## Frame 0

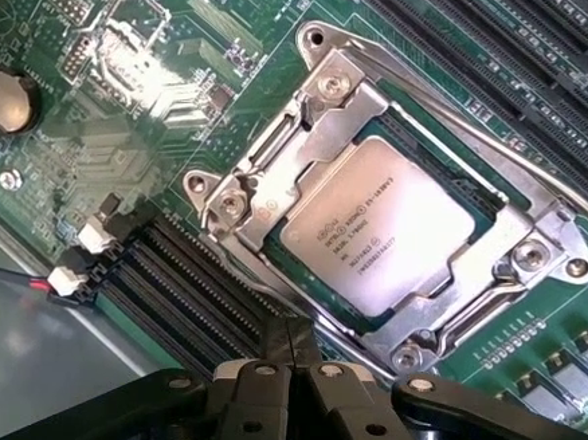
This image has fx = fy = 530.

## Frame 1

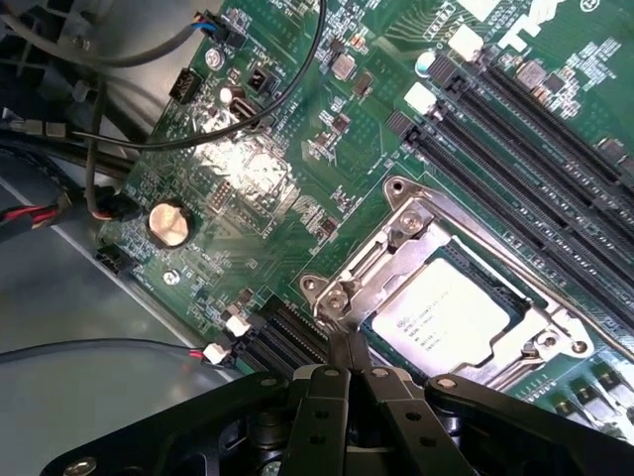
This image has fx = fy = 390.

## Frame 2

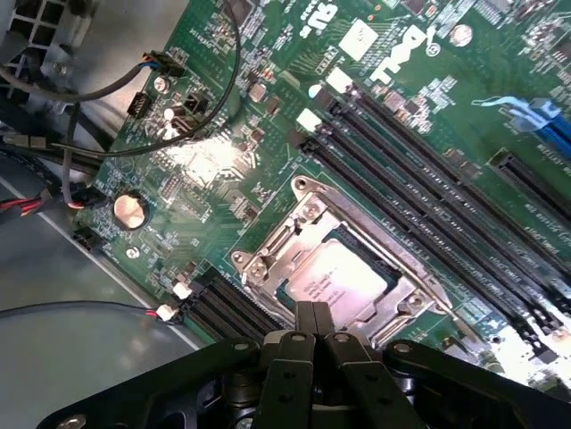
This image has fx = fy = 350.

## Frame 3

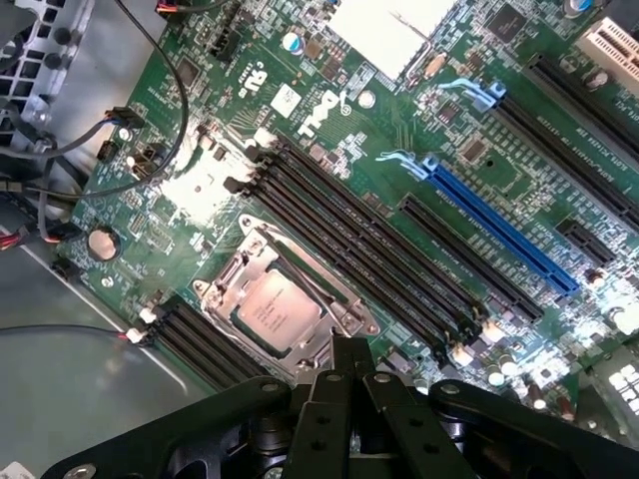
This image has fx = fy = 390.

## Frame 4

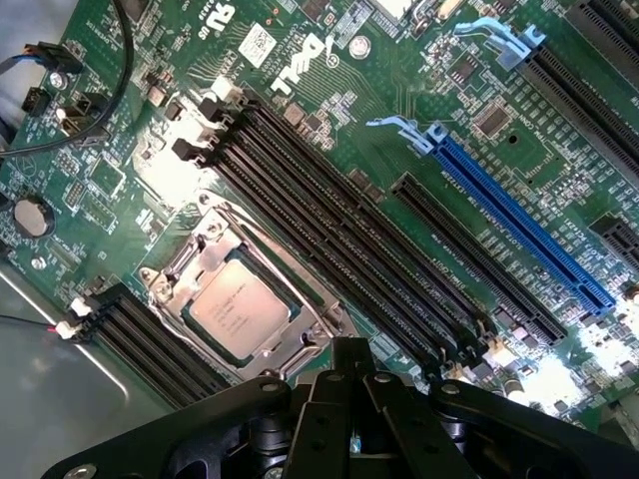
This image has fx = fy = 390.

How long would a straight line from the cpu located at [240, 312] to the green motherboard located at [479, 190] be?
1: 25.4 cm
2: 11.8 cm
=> 2
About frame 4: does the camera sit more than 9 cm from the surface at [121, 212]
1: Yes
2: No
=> 1
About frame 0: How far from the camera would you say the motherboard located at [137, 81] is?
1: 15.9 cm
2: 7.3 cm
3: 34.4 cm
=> 1
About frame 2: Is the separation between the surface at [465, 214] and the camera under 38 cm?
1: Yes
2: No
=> 1
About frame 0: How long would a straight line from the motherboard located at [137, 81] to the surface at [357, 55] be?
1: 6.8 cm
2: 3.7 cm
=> 1
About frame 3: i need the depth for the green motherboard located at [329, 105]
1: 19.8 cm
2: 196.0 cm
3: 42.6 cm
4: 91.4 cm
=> 1
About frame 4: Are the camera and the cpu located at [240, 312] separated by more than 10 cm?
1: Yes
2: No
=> 1
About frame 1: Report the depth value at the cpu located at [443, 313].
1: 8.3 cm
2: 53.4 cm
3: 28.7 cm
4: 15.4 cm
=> 4
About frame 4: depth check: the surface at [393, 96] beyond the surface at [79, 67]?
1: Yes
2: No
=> 2
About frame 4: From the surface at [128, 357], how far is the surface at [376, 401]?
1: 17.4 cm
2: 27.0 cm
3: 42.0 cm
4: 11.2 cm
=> 1
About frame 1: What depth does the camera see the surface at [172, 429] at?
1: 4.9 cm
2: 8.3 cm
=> 2
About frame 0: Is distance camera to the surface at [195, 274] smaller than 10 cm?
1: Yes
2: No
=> 2
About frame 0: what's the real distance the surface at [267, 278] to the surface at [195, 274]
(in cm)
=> 2.5 cm.
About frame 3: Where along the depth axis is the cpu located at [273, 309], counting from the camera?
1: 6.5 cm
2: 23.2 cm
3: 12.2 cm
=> 2
